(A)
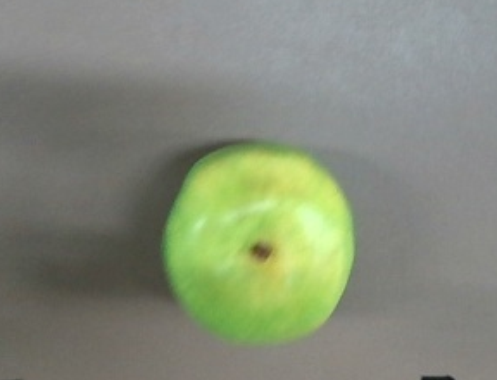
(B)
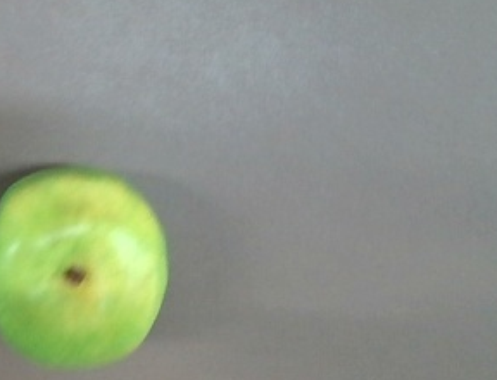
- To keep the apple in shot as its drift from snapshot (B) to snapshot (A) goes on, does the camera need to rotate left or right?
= right
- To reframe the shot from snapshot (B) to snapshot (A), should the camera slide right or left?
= left
